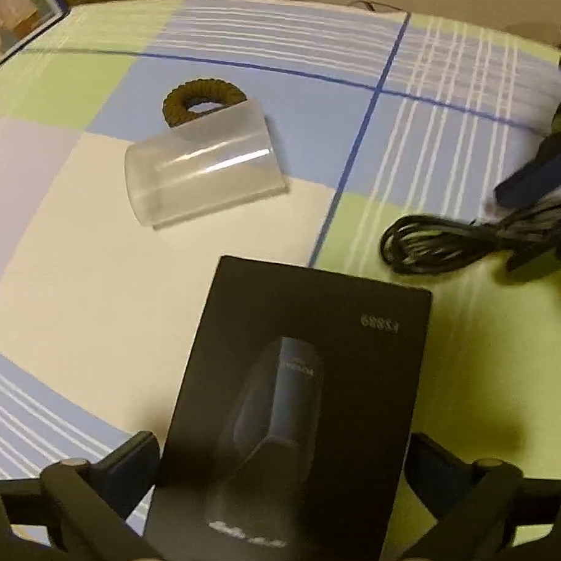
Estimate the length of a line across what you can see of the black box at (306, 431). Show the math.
Real span ≈ 7.2 cm
Edges: (175, 407), (405, 450)
Span in the image = sqrt((405 - 175)^2 + (450 - 407)^2) = 234 px
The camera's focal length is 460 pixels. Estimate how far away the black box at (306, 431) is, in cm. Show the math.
Distance = focal length * real span / span in the image = 460 * 7.2 / 234 = 14.2 cm
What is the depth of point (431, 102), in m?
0.222
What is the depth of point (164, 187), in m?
0.203
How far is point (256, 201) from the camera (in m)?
0.218
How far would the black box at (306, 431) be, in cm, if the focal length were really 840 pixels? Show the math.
Distance = focal length * real span / span in the image = 840 * 7.2 / 234 = 25.8 cm
